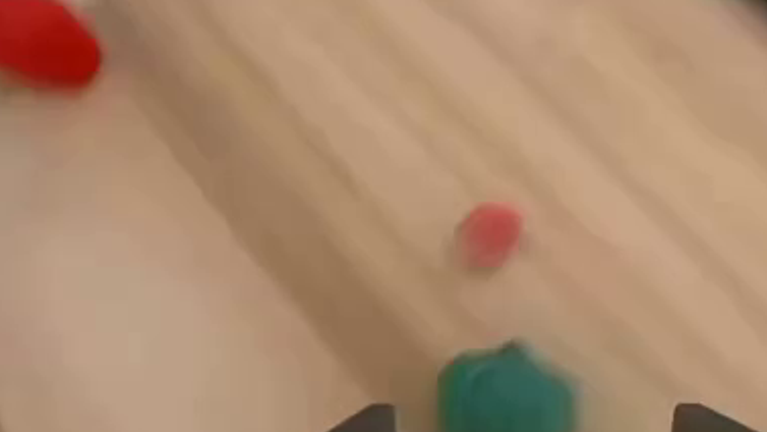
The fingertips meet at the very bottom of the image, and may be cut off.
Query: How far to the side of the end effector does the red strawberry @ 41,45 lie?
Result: left 19 cm
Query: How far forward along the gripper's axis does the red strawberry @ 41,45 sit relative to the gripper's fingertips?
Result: 19 cm
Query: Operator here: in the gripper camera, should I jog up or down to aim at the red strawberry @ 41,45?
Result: up
